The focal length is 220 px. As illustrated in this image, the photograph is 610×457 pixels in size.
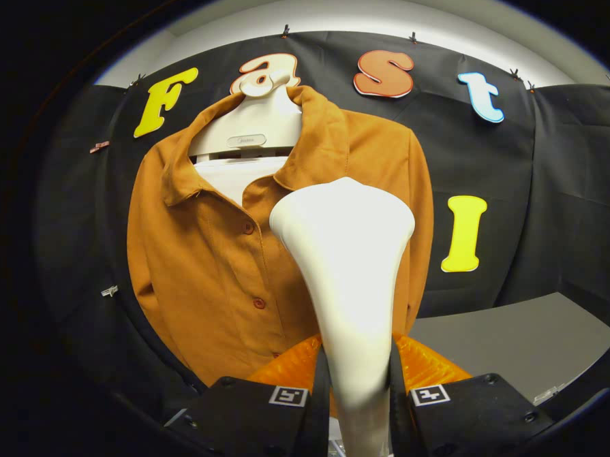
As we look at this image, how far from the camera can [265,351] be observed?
251 mm

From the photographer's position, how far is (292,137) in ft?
0.781

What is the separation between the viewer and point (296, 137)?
23.7 cm

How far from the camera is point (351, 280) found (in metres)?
0.104

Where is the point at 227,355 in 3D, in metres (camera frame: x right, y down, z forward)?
(-0.124, 0.199, 0.257)

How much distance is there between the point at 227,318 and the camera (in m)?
0.250

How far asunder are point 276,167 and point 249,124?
0.274 ft

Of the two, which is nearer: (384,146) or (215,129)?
(384,146)

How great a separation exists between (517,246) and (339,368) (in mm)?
1017

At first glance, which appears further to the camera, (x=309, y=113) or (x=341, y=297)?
(x=309, y=113)

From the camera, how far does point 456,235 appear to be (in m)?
0.643

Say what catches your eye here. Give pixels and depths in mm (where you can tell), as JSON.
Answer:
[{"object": "black cloth wall", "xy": [587, 188]}, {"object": "grey table", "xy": [519, 338], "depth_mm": 202}, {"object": "brown buttoned shirt", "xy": [212, 257], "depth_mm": 243}, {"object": "white hanger form", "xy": [253, 131]}]

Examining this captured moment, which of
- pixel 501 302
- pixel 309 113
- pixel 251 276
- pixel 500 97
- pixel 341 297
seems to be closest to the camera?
pixel 341 297

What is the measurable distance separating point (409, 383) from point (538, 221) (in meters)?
1.009

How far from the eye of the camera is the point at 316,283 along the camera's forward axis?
111 millimetres

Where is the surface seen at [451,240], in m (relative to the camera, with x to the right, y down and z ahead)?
(0.499, 0.045, 0.649)

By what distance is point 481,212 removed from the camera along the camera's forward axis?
2.011 ft

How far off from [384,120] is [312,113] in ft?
0.309
